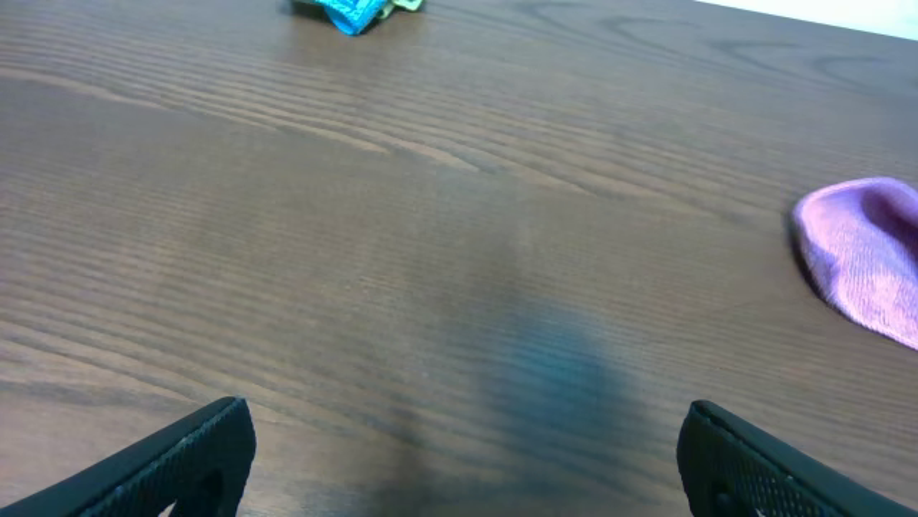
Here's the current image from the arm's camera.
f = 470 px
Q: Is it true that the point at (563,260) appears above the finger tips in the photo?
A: yes
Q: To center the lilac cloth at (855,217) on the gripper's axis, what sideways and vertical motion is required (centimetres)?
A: 26.6 cm right, 3.9 cm down
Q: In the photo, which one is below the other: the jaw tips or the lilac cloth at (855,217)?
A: the jaw tips
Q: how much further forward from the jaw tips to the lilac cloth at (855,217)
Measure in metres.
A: 0.222 m
